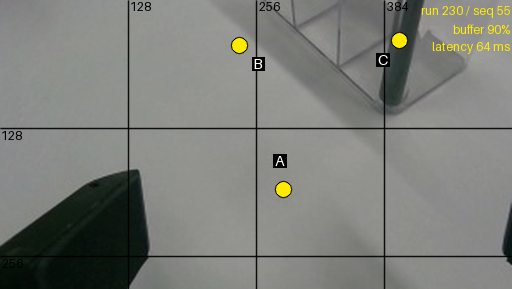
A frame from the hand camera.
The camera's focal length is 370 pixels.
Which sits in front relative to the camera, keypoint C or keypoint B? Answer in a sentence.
I'd say keypoint C.
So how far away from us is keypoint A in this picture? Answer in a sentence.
It's about 174 mm away.
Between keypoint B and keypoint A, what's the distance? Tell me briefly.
About 101 mm, straight-line.
